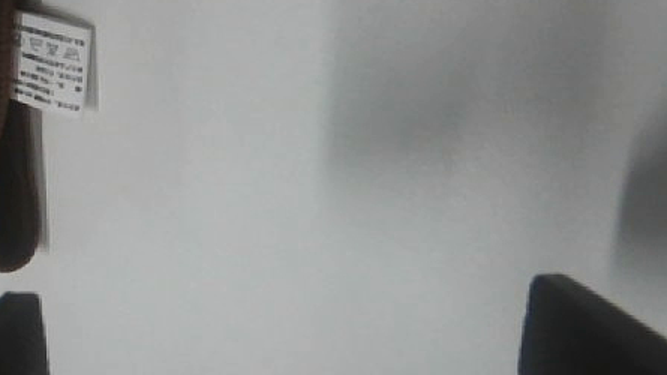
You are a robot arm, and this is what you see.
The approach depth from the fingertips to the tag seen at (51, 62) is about 3.8in.
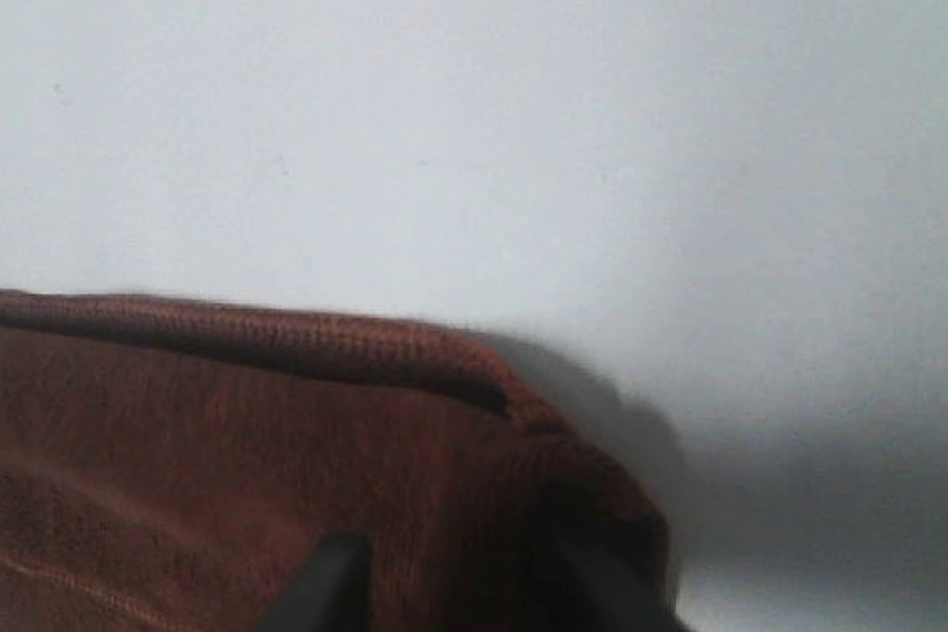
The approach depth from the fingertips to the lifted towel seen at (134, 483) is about 2.4in.
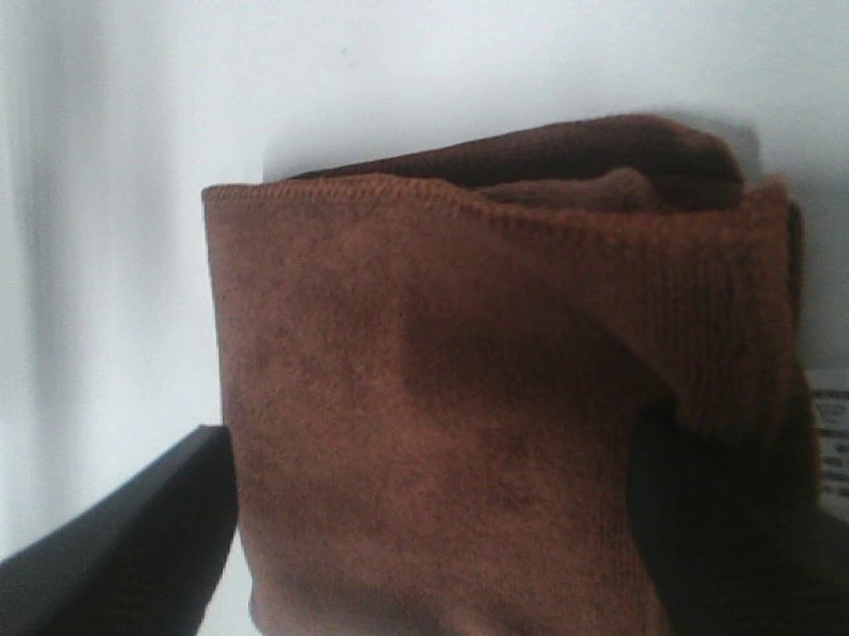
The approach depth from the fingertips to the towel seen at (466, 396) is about 0.8in.
